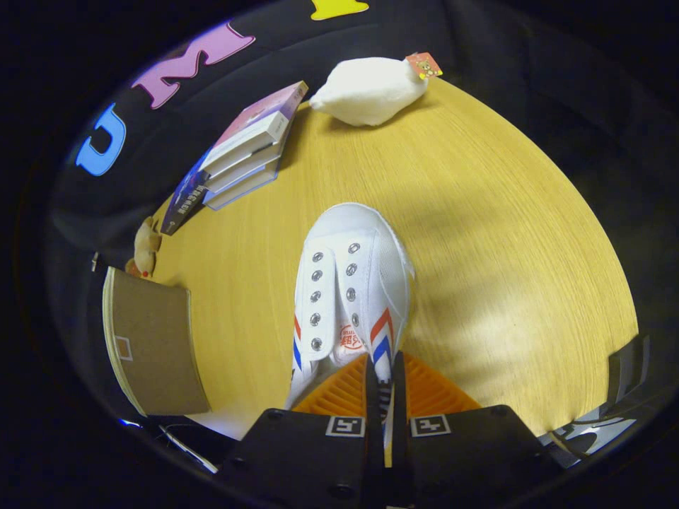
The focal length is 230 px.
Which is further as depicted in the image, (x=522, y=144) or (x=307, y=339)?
(x=522, y=144)

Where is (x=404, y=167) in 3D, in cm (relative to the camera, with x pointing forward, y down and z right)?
(25.6, -12.2, 7.4)

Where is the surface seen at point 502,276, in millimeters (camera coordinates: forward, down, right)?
(159, 20, 135)

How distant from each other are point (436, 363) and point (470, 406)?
9.8 cm

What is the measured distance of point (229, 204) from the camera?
0.40 metres

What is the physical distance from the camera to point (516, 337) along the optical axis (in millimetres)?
131

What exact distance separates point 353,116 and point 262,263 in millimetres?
267

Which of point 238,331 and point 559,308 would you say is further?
point 238,331

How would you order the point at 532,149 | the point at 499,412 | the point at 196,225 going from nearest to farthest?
the point at 499,412 → the point at 532,149 → the point at 196,225

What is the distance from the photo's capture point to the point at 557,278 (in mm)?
130

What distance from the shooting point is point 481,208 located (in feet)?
0.64

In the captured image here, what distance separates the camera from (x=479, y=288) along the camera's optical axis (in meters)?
0.17

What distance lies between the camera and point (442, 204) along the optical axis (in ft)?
0.71

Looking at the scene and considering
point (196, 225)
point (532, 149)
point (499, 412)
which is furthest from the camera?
point (196, 225)

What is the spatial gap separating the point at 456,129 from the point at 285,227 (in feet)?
0.93

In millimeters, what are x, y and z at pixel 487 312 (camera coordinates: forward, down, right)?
(154, 54, 117)

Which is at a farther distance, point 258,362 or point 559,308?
point 258,362

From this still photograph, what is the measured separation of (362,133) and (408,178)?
5.73 inches

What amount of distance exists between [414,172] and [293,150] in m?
0.24

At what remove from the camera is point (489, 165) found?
20.7 centimetres

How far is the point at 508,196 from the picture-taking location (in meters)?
0.18

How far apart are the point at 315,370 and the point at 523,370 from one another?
0.16 meters

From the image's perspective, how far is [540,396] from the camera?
0.310 ft
